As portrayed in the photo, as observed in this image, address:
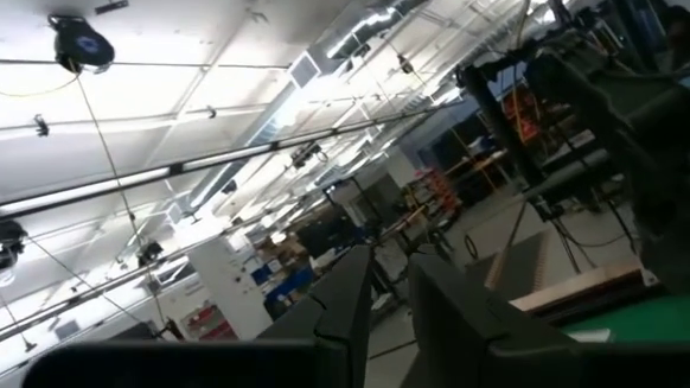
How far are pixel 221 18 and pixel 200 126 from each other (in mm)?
1453

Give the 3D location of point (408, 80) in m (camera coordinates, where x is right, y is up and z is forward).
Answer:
(0.892, 1.596, 5.364)

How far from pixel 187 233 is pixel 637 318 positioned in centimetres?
501.2

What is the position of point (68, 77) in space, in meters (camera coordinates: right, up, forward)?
(-1.874, 0.787, 2.619)

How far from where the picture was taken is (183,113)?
144.84 inches

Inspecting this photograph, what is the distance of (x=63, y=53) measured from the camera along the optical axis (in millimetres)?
2158

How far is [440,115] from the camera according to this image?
5358 millimetres

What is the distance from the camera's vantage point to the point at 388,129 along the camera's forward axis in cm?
550.7

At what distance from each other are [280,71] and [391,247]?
2.53 metres

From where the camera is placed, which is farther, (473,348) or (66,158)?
(66,158)

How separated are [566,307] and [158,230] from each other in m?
4.98

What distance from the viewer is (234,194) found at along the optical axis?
5212 mm

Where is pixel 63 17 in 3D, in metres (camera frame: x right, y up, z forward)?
(-1.599, 1.003, 2.197)

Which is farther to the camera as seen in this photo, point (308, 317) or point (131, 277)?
point (131, 277)

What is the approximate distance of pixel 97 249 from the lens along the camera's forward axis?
178.71 inches

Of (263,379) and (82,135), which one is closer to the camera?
(263,379)

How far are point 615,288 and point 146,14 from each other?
289.6 cm

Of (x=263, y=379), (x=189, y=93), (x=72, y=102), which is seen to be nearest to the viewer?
(x=263, y=379)

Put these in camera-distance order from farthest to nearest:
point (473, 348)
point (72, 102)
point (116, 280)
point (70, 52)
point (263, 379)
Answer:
point (116, 280)
point (72, 102)
point (70, 52)
point (473, 348)
point (263, 379)

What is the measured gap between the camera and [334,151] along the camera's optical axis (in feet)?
18.10

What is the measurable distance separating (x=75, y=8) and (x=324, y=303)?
2852 millimetres

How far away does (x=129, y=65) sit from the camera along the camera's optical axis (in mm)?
2831

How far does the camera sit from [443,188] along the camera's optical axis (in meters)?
5.18
